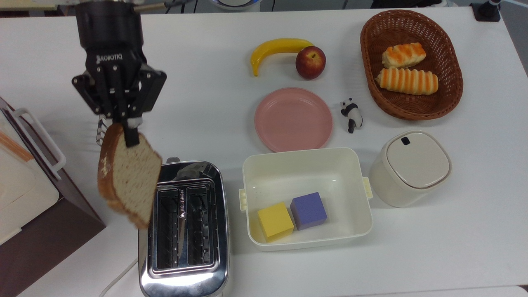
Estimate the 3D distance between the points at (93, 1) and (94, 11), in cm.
3.2
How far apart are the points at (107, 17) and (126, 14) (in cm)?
2.3
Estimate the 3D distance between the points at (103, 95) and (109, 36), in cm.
7.6
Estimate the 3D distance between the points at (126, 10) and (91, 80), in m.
0.109
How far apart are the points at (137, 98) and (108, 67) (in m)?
0.055
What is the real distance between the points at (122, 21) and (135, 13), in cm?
2.5
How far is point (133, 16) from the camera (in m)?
0.442
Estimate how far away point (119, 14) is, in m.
0.427
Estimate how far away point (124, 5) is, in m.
0.429
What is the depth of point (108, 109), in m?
0.469
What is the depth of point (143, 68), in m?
0.449
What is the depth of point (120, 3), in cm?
44.5
